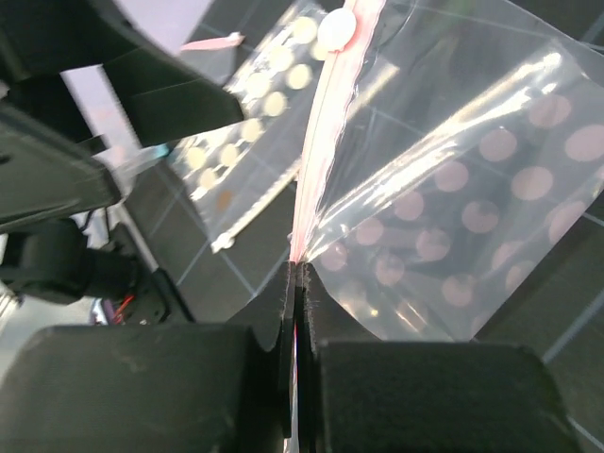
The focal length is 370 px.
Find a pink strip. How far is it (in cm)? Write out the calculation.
Location: (343, 65)
Edges: (309, 121), (341, 131)
Size in the image = sqrt((341 - 309)**2 + (131 - 121)**2) = 34 px
True size ~ 1.4 cm
Depth = focal length * true size / size in the image = 370 * 1.4 / 34 = 15.2 cm
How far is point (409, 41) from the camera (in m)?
0.338
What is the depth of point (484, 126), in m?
0.287
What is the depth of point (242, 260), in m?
0.394
